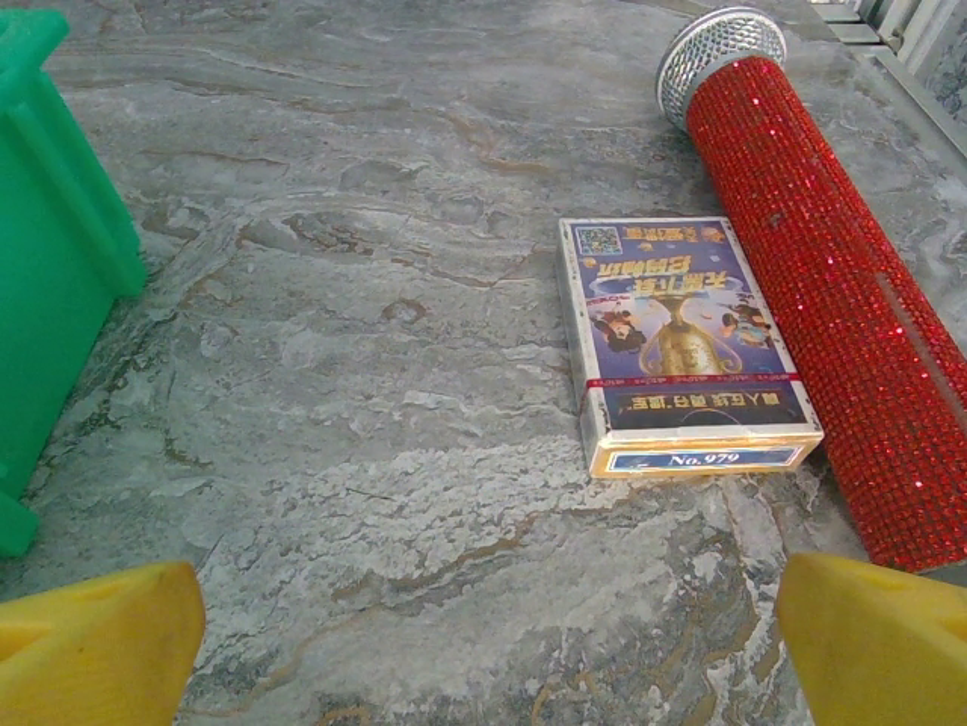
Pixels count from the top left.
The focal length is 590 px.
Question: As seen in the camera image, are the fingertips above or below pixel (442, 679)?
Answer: above

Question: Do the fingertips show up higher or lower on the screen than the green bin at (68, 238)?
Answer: lower

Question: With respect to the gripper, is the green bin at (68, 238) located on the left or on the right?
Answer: left

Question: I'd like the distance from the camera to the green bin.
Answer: 0.171 m

